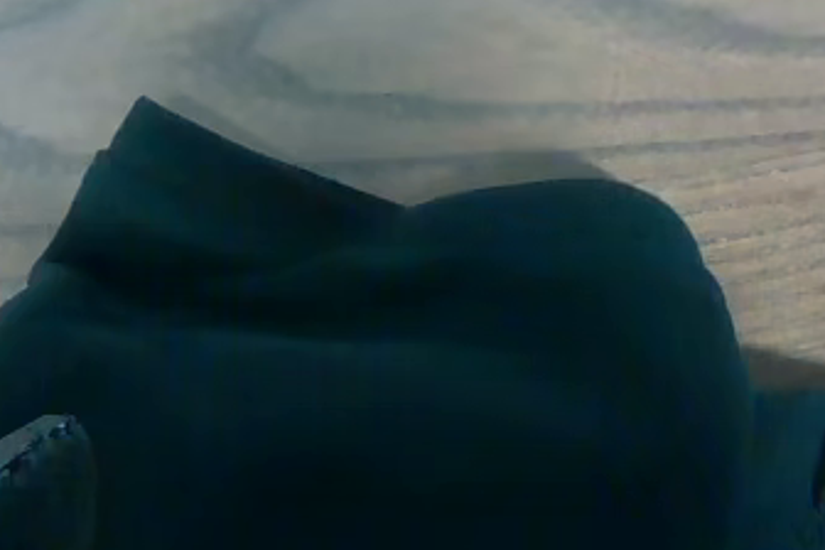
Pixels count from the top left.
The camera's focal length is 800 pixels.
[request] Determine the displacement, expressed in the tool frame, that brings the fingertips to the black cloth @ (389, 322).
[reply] Left: 1.1 cm, down: 3.2 cm and forward: 7.1 cm
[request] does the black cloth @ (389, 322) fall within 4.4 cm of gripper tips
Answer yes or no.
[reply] No
